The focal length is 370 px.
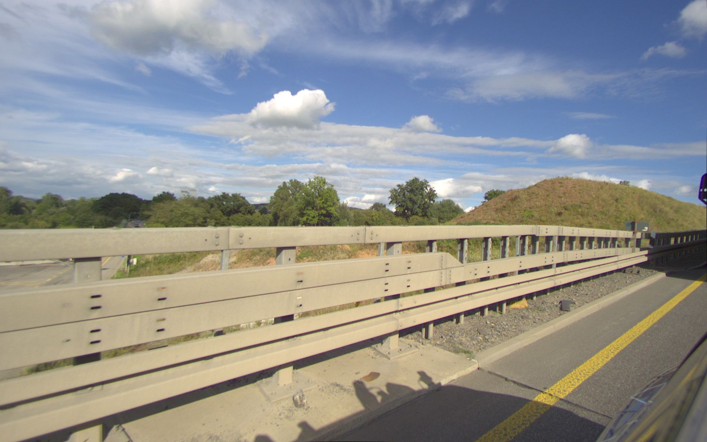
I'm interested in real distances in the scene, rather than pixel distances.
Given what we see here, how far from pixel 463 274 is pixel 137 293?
3638cm

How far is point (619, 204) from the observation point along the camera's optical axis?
230 ft

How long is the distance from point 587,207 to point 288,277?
5736 cm

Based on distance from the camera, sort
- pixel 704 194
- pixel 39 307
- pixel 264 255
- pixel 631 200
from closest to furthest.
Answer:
pixel 704 194 → pixel 39 307 → pixel 264 255 → pixel 631 200

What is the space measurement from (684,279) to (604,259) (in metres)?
3.62

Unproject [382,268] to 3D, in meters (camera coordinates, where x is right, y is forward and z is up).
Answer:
(3.95, 42.79, -5.85)

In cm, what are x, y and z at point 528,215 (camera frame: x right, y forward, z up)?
(3454, 7039, 31)

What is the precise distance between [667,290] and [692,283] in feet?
5.57

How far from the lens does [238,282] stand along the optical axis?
43.7 metres

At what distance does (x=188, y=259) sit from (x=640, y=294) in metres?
57.3

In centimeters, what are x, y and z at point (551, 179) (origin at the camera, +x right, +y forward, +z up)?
(4390, 7907, 777)

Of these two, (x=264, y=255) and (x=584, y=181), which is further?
(x=584, y=181)

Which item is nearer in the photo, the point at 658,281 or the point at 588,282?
the point at 588,282

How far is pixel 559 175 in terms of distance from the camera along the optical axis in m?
79.0

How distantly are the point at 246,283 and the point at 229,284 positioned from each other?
1.93 m

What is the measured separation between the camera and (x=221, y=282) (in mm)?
44190

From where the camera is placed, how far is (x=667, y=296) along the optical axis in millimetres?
7260

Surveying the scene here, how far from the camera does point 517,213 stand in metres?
73.3

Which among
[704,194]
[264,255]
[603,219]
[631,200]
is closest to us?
[704,194]

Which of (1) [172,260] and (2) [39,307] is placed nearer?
(2) [39,307]

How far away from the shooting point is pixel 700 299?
279 inches

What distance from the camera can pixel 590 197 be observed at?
70569 millimetres

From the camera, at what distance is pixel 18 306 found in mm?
34797
